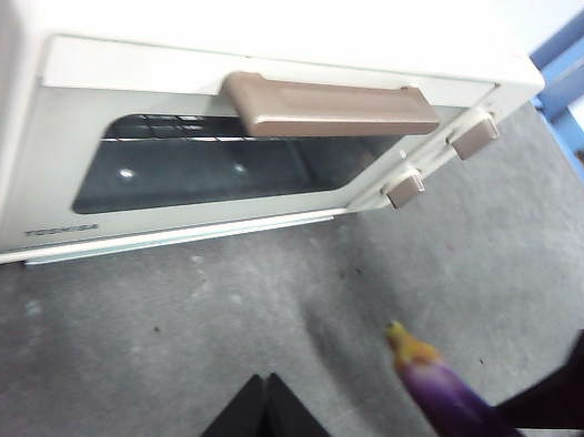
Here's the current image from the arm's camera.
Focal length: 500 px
Move the end effector until it points at the eggplant @ column 471, row 427 — how far in each direction, sideways and vertical? Give it in centimeters. -> right 11.5cm and down 11.4cm
How much does the wrist need to advance for the fingertips to be even with the eggplant @ column 471, row 427? Give it in centimeters. -> ~13.1cm
